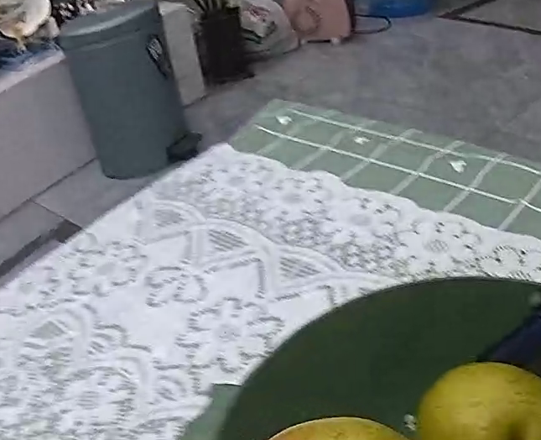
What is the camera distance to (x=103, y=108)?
146.2 centimetres

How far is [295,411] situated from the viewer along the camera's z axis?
255 millimetres

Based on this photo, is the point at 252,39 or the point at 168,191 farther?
the point at 252,39

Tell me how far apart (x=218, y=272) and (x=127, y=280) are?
0.072 metres

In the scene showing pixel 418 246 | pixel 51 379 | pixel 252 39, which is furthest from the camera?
pixel 252 39

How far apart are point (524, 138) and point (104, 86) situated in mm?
989

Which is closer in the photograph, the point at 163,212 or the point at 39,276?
the point at 39,276

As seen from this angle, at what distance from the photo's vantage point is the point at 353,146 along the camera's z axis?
572 millimetres

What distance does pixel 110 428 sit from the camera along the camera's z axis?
34.3cm

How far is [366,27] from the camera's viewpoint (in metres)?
2.240

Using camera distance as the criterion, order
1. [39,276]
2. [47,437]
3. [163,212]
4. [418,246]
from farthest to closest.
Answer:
[163,212] > [39,276] > [418,246] > [47,437]

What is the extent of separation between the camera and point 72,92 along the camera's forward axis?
156.3 centimetres

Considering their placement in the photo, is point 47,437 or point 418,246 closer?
point 47,437

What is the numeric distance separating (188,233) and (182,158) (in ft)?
3.545

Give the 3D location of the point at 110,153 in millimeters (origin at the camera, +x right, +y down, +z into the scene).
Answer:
(-401, -177, 1539)

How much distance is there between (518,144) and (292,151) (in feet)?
3.199

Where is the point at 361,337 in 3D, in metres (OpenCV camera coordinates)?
(0.040, 0.052, 0.272)

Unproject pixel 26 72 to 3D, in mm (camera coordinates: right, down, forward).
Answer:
(-616, -393, 1479)

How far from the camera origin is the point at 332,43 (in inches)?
83.91

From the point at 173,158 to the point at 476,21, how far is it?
1323 millimetres

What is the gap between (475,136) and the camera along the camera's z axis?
1.429m

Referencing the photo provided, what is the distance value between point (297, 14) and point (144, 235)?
176.3cm

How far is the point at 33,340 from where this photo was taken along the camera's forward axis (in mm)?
426
